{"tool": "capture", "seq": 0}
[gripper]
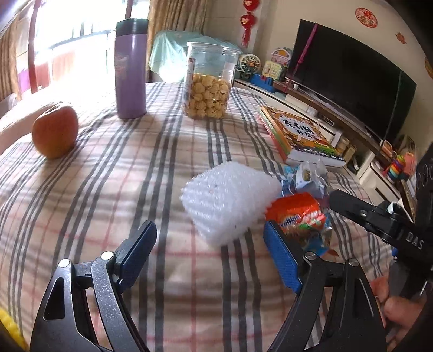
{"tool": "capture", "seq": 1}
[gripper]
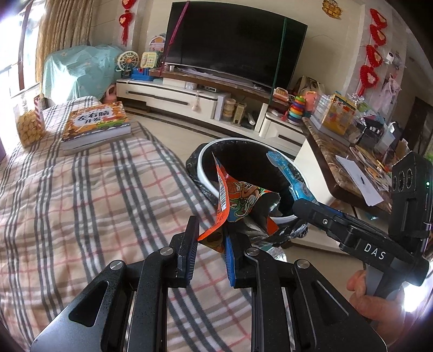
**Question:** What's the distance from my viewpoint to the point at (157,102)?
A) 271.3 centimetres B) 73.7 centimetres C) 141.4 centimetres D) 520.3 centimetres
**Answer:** C

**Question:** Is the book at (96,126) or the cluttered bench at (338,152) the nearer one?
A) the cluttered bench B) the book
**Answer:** B

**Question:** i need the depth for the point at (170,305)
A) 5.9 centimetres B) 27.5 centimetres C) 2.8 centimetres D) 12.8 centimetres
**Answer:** D

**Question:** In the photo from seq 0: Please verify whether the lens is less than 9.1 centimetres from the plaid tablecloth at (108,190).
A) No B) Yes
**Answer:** A

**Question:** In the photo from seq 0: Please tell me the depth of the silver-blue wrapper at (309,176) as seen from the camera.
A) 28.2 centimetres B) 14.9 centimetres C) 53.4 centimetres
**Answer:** B

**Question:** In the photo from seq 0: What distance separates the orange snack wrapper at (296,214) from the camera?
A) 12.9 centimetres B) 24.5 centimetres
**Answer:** A

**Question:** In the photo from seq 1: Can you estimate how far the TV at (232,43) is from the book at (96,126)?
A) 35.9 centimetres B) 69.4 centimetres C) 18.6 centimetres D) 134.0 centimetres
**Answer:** D

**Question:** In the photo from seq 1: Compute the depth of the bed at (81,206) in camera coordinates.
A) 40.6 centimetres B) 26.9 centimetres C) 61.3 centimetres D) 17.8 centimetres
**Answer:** D

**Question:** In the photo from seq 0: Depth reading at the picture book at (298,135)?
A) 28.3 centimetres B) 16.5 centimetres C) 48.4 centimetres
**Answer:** A

